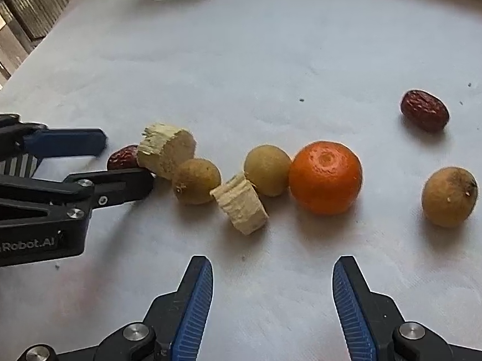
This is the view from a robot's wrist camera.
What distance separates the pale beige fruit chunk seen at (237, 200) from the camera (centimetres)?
It's roughly 14.9 centimetres from the lens.

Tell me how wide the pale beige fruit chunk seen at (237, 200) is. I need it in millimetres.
About 16 millimetres across.

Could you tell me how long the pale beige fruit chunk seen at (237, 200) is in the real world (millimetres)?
It comes to about 25 millimetres.

